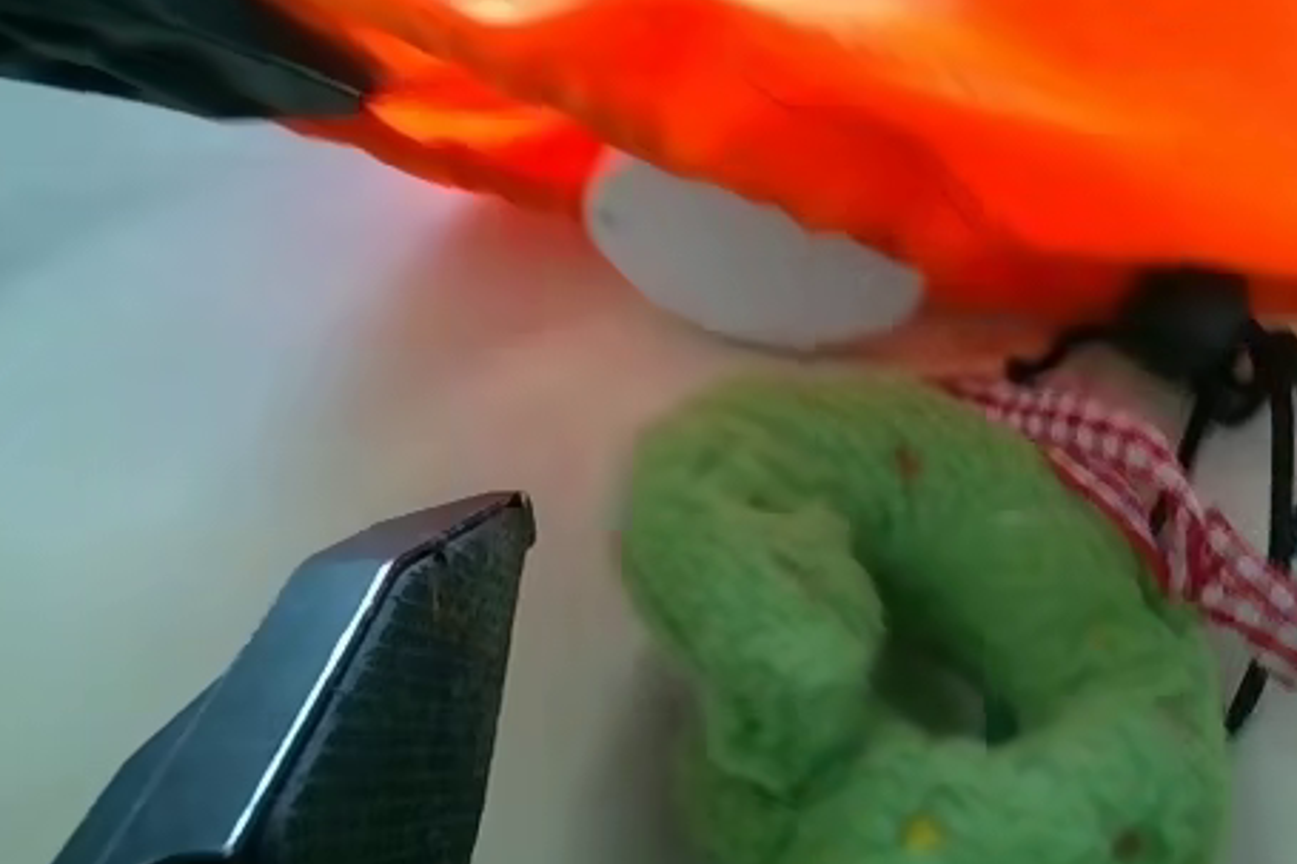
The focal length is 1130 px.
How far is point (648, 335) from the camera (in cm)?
15.1
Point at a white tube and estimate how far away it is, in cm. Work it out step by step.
Position in the image: (751, 263)
Opposite edges: (585, 211), (895, 327)
Size in the image = √((895 - 585)² + (327 - 211)²) = 331 px
Physical size ≈ 4.0 cm
Distance from the camera = focal length · physical size / size in the image = 1130 · 4.0 / 331 = 13.7 cm
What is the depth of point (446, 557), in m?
0.081
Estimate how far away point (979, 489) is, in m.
0.113
